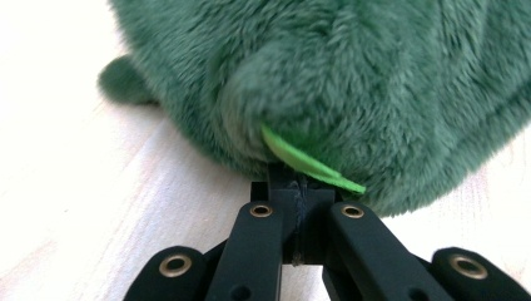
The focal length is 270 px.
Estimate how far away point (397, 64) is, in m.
0.08
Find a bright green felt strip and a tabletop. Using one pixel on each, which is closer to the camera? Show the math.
Bright green felt strip: pixel (309, 164), depth ≈ 7.7 cm
Tabletop: pixel (94, 207), depth ≈ 10.5 cm
Comparison: 7.7 < 10.5
Closer to the camera: bright green felt strip
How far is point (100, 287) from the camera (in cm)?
9.3
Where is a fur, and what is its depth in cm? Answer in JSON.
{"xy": [326, 80], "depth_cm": 8.1}
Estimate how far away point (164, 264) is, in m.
0.06
